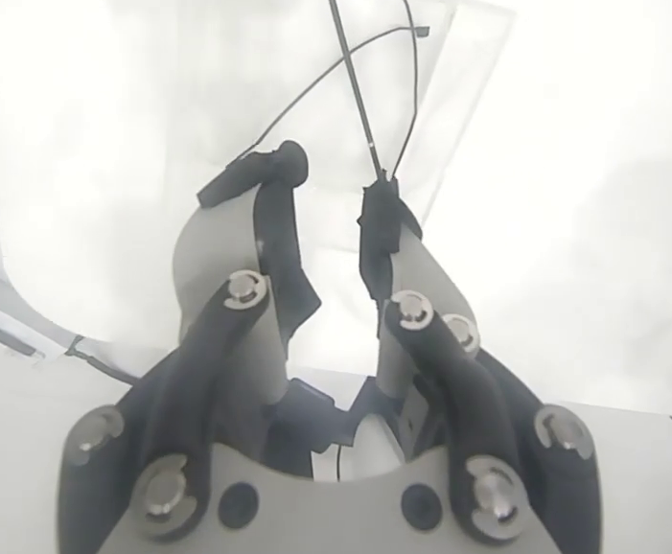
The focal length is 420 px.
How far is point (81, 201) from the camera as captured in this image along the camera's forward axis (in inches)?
7.49

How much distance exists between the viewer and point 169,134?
172 millimetres

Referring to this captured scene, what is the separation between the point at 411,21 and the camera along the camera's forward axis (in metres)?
0.148

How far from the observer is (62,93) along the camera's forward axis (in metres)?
0.158

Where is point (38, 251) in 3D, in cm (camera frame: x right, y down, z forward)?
(-14.3, -1.5, 20.6)

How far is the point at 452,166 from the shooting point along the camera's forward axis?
190mm

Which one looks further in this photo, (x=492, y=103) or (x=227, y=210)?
(x=492, y=103)

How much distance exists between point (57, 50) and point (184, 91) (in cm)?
4.7

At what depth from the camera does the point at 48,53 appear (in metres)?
0.148

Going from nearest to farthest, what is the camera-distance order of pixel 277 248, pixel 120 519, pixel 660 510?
pixel 120 519
pixel 277 248
pixel 660 510

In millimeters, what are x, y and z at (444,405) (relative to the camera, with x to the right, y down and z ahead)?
(18, 20, 77)

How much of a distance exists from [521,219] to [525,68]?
0.076 m

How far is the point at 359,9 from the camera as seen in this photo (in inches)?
5.68

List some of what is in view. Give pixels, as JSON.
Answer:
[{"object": "clear acrylic sheet", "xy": [245, 9]}]

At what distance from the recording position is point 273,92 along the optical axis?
16.3cm

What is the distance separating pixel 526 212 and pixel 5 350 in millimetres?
1418

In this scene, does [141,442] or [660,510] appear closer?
[141,442]

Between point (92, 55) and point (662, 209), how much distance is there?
27.0cm
